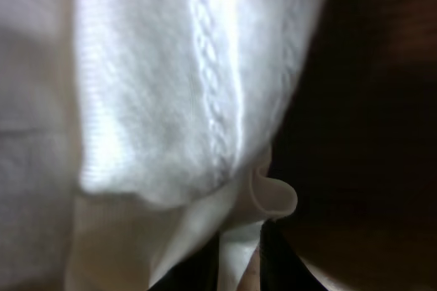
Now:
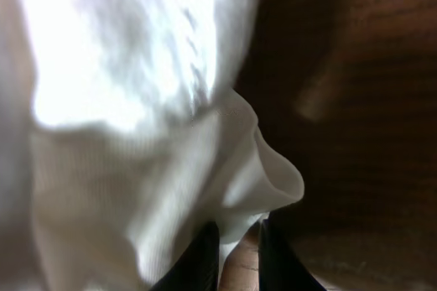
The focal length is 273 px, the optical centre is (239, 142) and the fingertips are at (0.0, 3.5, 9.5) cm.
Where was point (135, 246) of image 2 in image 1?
[152, 270]
